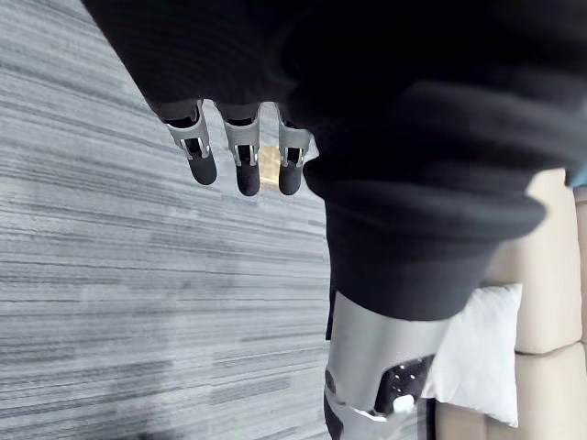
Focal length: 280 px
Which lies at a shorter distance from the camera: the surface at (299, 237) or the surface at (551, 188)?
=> the surface at (299, 237)
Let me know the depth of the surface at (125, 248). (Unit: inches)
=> about 19.4 inches
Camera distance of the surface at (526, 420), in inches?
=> about 33.5 inches
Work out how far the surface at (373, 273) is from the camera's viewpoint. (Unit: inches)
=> about 2.4 inches
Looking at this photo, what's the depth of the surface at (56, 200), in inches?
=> about 17.5 inches
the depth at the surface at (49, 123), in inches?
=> about 17.5 inches
